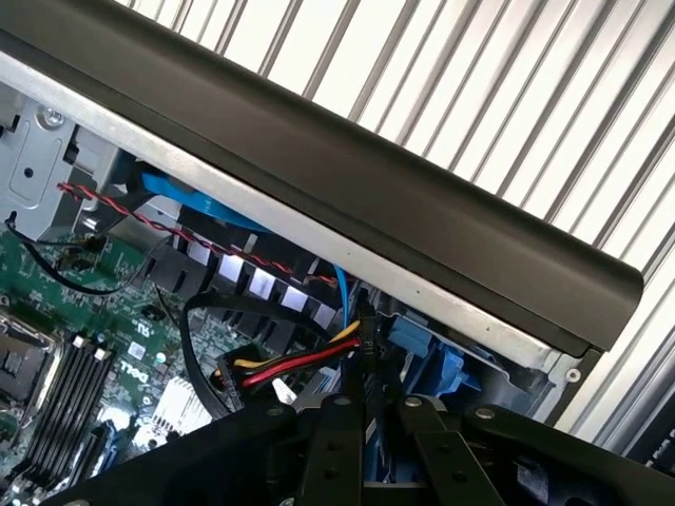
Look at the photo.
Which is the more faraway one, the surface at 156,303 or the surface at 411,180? The surface at 156,303.
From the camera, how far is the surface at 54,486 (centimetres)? Approx. 35.9 cm.
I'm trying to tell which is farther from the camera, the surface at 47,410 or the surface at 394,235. The surface at 47,410.
